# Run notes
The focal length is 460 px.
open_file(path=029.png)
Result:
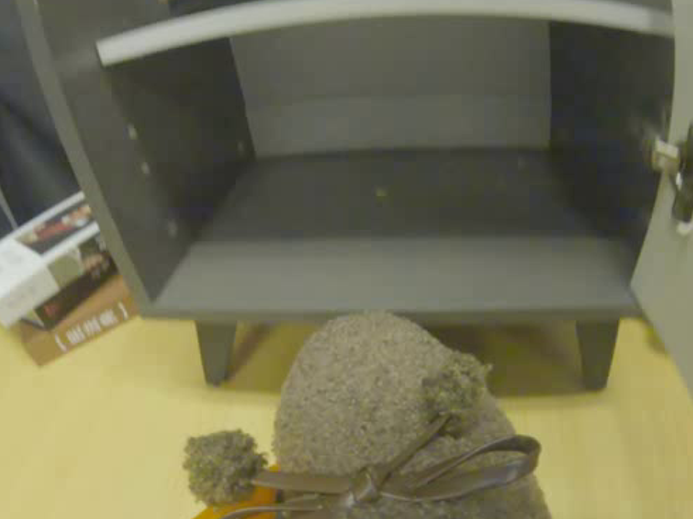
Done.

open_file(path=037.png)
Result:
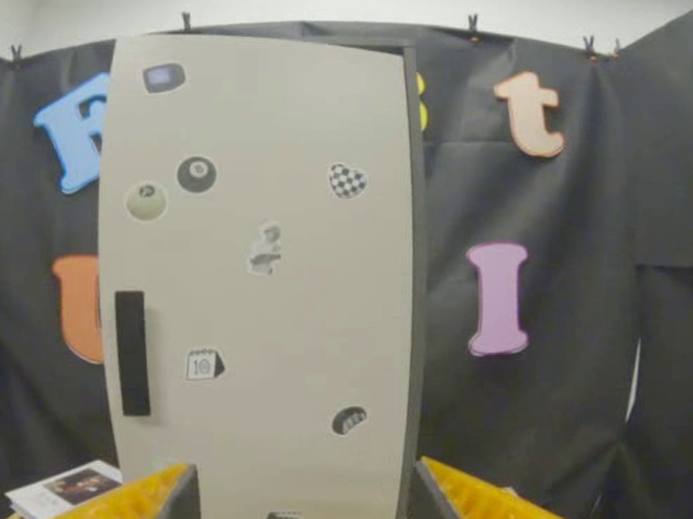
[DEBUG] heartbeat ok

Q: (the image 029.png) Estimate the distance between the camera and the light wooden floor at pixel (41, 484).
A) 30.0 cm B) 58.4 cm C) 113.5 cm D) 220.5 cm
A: A
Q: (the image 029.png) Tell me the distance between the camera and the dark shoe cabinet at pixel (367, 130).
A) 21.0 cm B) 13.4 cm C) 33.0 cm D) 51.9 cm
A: D
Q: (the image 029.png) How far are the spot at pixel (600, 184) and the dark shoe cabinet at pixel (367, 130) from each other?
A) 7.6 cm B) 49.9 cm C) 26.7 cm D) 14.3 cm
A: C
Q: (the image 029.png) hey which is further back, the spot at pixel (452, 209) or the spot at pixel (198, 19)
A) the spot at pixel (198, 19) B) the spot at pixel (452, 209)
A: B
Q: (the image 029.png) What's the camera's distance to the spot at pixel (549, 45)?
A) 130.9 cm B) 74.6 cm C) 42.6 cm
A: C
